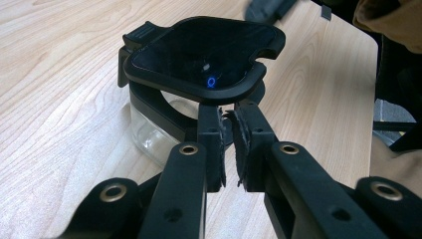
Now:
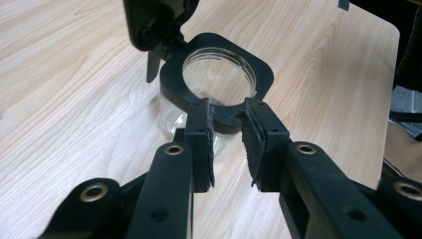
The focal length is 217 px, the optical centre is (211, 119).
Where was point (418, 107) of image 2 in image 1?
[386, 115]
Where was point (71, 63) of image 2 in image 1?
[24, 61]
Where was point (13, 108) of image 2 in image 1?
out of view
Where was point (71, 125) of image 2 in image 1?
[18, 137]
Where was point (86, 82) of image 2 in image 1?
[42, 84]
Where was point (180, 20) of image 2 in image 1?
moved
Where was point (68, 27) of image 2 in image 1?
[22, 18]
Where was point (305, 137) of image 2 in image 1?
hidden
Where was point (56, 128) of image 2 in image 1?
out of view
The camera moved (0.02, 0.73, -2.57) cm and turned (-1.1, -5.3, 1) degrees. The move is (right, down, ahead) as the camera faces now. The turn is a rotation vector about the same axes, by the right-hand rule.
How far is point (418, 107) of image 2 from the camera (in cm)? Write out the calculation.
In image 1: (386, 115)
Lens distortion: small
Without the rotation = (386, 115) rotated by (1.1, 5.3, -1) degrees = (422, 107)
Disparity in x = 422 - 418 = 4 px, too small to triangulate
Estimated depth ≈ 124.7 cm
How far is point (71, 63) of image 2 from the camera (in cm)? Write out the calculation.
In image 1: (24, 61)
Lens distortion: small
Without the rotation = (24, 61) rotated by (1.1, 5.3, -1) degrees = (55, 64)
Disparity in x = 55 - 71 = -16 px
Pixels from centre = 55 - 211 = -156 px
Depth = (focal length · move right - pixels from centre · move ahead) / disparity = (217 · 0.02 - (-156) · (-2.57)) / (-16) = (4.34 - 400.92) / (-16) = -396.58 / (-16) = 24.8 cm
